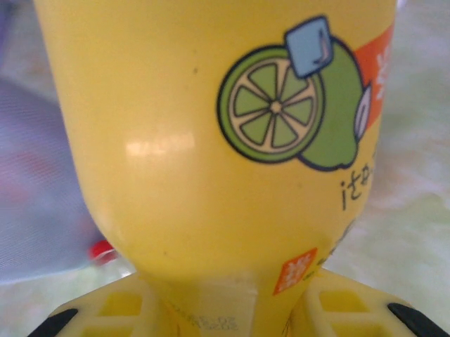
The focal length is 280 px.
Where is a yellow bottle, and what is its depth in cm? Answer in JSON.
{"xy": [222, 119], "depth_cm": 4.9}
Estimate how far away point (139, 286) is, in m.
0.068
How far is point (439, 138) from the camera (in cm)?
22.4
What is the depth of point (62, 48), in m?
0.054
